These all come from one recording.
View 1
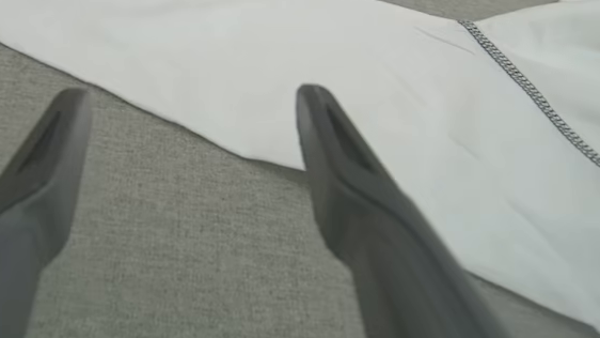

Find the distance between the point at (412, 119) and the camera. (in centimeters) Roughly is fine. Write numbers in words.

Twenty-five centimetres

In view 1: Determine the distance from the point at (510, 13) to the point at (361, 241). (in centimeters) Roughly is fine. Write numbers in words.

Thirty centimetres

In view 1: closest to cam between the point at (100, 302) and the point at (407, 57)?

The point at (100, 302)

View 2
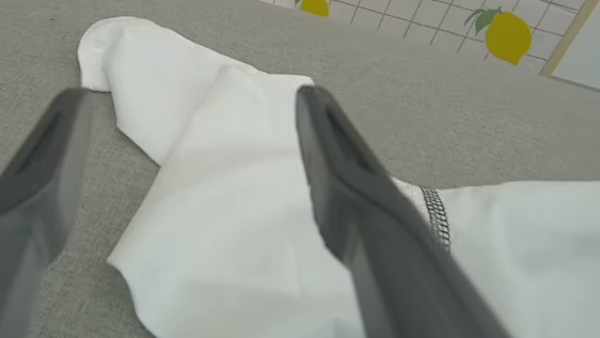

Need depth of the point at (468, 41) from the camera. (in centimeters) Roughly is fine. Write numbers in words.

One hundred centimetres

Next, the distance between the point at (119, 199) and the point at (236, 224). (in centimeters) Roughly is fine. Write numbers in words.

Six centimetres

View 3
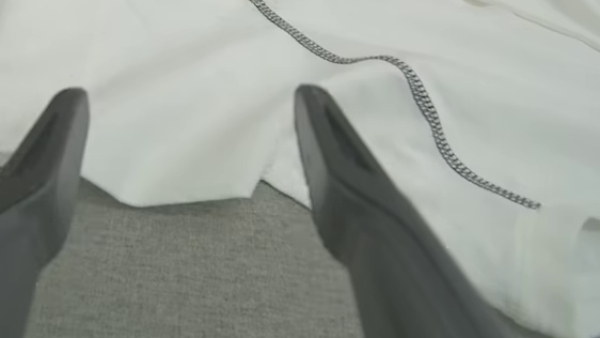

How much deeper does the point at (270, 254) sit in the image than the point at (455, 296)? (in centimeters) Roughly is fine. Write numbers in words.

Twelve centimetres

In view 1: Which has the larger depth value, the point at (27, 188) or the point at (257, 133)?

The point at (257, 133)

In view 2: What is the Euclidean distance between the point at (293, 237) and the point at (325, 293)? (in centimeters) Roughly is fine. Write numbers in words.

Three centimetres

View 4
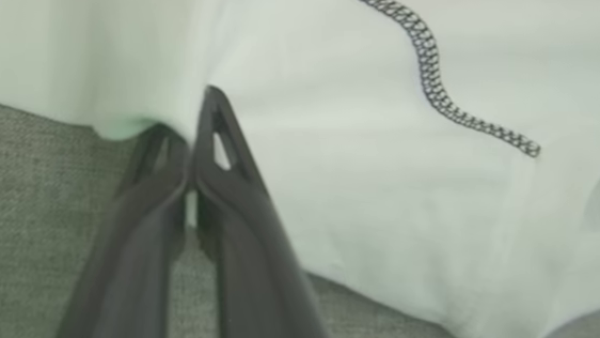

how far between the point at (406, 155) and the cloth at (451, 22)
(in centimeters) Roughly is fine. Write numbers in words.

Five centimetres

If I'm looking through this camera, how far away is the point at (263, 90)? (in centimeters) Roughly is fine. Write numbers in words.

Fourteen centimetres

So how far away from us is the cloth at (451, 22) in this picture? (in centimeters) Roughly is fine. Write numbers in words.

Eighteen centimetres

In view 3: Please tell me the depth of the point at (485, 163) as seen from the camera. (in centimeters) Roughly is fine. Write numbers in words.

Twenty-seven centimetres

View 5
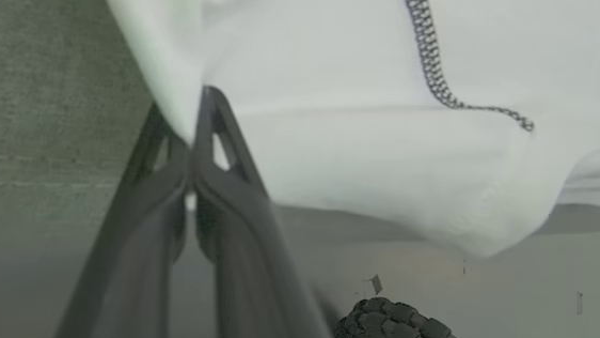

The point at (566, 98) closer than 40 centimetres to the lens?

Yes

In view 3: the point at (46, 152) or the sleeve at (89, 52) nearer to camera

The point at (46, 152)

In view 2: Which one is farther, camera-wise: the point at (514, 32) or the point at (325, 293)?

The point at (514, 32)

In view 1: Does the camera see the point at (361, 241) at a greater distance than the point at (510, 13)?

No

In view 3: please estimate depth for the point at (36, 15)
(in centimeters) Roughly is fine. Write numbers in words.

Twenty-one centimetres

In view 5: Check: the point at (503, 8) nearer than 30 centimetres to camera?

Yes

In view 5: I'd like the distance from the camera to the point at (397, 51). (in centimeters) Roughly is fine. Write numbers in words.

Sixteen centimetres

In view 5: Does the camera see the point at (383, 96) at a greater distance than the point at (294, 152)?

Yes

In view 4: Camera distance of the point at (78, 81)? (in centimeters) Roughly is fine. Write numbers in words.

Twelve centimetres

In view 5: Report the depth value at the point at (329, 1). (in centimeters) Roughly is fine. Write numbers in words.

Fourteen centimetres

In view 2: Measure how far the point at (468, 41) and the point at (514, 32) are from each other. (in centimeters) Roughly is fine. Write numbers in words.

Seven centimetres

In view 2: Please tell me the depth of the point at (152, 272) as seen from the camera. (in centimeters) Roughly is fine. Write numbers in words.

Twenty-one centimetres

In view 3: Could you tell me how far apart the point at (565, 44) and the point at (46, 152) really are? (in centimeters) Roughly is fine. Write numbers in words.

Thirty-seven centimetres

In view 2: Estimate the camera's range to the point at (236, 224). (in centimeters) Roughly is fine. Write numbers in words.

Twenty-four centimetres

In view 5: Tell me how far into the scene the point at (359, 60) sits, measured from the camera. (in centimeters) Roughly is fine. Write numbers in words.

Fifteen centimetres

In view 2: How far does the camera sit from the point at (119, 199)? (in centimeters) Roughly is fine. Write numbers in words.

Twenty-four centimetres

